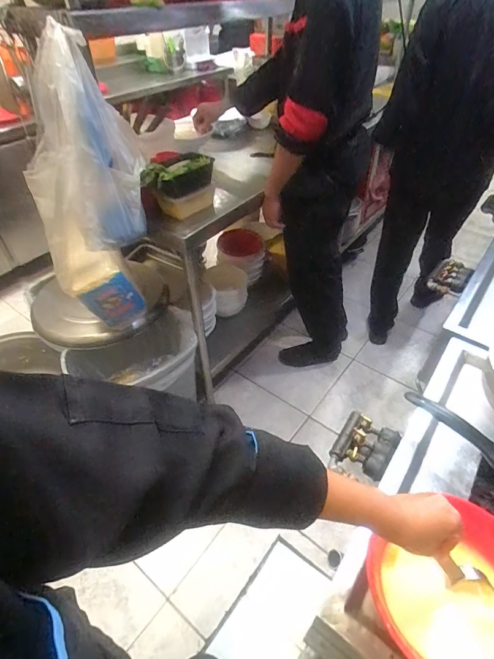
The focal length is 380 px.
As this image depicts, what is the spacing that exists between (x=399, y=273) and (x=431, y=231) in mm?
231

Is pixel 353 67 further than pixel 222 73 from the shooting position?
No

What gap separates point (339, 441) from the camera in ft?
2.346

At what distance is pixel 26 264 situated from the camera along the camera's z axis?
2153 mm

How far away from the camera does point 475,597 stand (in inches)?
17.74

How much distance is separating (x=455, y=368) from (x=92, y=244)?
2.894 feet

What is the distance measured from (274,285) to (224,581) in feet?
4.126

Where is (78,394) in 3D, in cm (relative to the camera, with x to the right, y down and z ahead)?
(-10.3, 4.0, 23.1)

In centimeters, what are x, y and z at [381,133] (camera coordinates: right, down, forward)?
(49.4, -71.8, 138.7)

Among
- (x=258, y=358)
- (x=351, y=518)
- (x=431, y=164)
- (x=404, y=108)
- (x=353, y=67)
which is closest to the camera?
(x=351, y=518)

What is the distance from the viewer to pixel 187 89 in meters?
2.351

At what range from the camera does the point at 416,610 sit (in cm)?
45.0

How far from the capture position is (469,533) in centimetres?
49.4

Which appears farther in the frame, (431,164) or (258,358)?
(258,358)

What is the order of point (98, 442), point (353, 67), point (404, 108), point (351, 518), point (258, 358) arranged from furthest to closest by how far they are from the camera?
point (258, 358), point (404, 108), point (353, 67), point (351, 518), point (98, 442)

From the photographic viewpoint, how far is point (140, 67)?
2297 mm

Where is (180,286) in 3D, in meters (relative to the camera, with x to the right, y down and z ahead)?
(-0.261, -0.169, 1.481)

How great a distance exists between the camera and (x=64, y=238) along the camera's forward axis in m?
0.973

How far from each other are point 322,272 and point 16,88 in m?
1.357

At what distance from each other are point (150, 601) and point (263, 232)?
1522mm

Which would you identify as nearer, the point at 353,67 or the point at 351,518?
the point at 351,518

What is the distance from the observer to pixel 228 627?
1.081 metres

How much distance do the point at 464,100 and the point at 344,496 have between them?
1.418m
